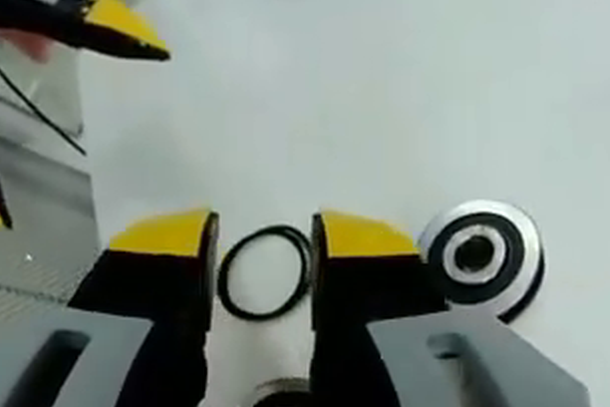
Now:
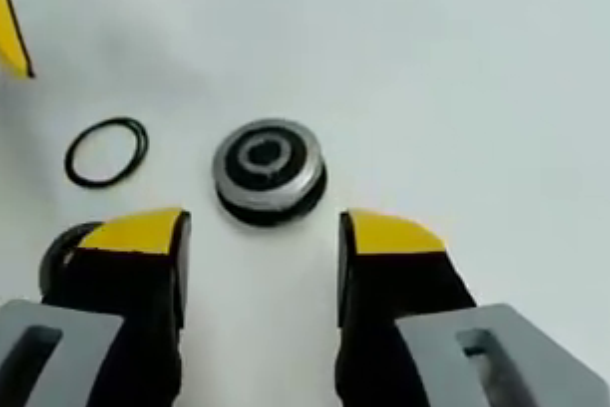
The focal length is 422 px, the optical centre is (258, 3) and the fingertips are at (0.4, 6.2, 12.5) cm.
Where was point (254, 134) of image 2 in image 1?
[456, 230]
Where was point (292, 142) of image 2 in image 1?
[504, 234]
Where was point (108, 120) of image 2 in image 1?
[258, 231]
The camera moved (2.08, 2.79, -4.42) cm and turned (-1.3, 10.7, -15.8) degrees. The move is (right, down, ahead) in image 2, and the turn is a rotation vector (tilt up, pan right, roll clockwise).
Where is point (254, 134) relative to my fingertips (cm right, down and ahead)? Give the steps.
Same point in image 1: (456, 230)
Lens distortion: too large to triangulate
Estimated depth: about 16.2 cm
Right of the camera: about -0.2 cm
Down from the camera: about 5.2 cm
From the fingertips = (right, down, depth) - fingertips = (-0.2, 5.2, 16.2) - (0.4, 6.2, 12.5) = (-0.6, -1.0, 3.7) cm
Between the fingers? no
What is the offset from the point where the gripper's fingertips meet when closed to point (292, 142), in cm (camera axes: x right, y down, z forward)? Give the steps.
Same point in image 1: (504, 234)
Lens distortion: too large to triangulate
Estimated depth: about 15.5 cm
Right of the camera: about 1.3 cm
Down from the camera: about 5.3 cm
From the fingertips = (right, down, depth) - fingertips = (1.3, 5.3, 15.5) - (0.4, 6.2, 12.5) = (0.9, -0.9, 3.0) cm
Between the fingers? no
